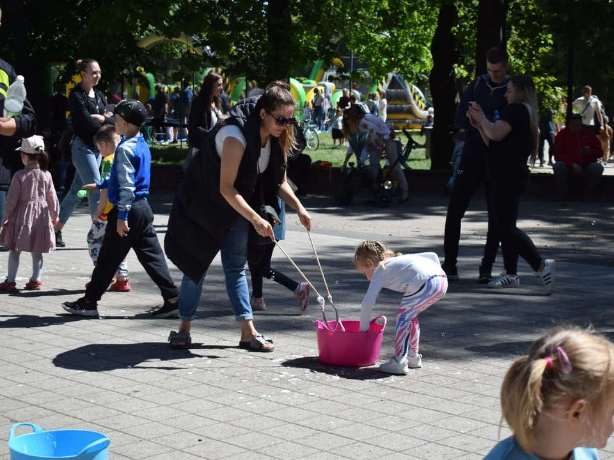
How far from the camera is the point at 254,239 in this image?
253 inches

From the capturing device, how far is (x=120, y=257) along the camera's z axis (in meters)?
7.29

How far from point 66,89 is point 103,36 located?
23.5ft

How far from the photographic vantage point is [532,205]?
53.2 ft

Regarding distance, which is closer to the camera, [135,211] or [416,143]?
[135,211]

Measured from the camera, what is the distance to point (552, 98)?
21.6 metres

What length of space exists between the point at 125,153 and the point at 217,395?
8.33 ft

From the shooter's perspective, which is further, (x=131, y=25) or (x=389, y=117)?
(x=389, y=117)

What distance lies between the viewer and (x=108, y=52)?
16590mm

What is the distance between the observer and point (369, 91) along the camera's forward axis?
5040 cm

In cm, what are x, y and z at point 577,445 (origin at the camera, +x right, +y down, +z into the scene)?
(69, 55, 226)

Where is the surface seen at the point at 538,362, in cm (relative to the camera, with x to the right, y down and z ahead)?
(56, 32, 216)

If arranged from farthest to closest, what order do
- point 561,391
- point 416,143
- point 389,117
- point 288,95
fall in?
1. point 389,117
2. point 416,143
3. point 288,95
4. point 561,391

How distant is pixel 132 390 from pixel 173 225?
4.44ft

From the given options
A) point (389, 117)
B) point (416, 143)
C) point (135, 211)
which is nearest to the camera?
point (135, 211)

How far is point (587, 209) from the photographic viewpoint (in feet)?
51.2

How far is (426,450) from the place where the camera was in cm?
438

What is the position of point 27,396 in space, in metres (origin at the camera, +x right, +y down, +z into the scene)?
(-1.64, 0.97, 5.23)

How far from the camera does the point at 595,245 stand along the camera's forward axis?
11972 mm

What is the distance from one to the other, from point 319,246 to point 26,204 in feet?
13.6

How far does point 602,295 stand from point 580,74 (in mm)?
29069

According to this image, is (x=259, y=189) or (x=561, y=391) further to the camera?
(x=259, y=189)

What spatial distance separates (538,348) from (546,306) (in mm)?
5853
